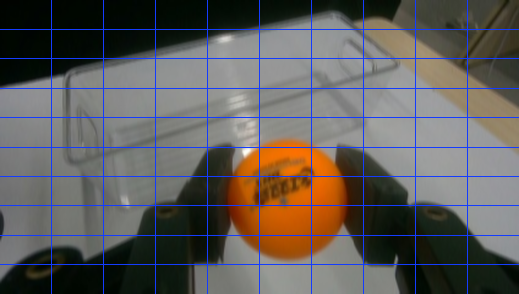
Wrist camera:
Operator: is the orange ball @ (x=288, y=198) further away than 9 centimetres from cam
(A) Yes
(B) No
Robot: B
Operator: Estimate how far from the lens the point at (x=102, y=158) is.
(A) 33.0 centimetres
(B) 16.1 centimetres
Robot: B
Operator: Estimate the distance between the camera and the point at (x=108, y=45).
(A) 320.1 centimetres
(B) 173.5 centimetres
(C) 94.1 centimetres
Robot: C
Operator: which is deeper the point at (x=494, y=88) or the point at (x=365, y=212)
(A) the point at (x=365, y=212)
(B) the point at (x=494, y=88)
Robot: B
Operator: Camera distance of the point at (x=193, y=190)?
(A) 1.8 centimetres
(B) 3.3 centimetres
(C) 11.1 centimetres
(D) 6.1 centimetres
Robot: D
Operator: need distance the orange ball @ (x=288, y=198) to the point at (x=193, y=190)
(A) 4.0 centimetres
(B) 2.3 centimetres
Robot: B
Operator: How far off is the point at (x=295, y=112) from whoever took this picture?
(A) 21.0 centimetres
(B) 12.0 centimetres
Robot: A
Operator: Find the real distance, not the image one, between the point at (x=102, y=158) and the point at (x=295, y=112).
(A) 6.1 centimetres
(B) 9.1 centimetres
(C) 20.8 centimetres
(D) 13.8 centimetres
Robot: D
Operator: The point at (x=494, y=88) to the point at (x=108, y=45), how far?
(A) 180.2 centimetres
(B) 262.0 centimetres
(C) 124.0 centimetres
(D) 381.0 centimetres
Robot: A
